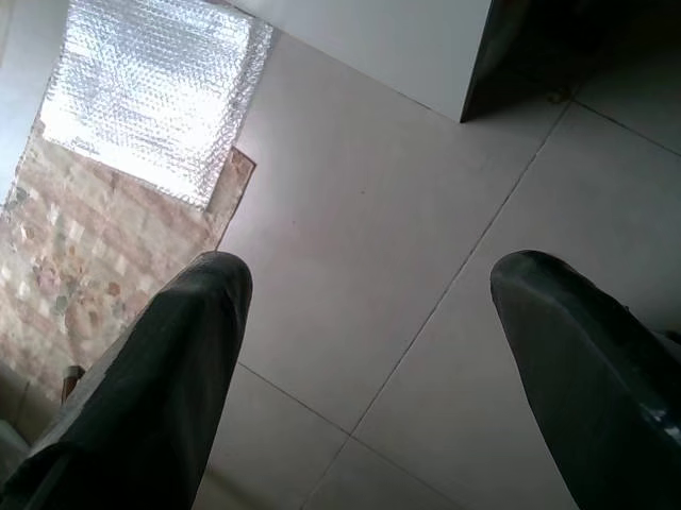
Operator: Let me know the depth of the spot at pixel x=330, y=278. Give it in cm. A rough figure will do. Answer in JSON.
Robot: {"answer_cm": 65}
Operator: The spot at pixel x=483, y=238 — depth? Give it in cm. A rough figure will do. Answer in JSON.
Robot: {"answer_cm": 59}
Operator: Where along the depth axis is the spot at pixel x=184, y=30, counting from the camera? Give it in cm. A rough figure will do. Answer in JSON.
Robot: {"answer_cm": 62}
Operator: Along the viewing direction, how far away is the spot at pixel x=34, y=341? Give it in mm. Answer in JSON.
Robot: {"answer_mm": 838}
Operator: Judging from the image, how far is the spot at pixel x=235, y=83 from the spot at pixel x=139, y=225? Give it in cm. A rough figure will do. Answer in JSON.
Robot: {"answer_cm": 29}
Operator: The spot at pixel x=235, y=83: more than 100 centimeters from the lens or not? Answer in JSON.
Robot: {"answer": false}
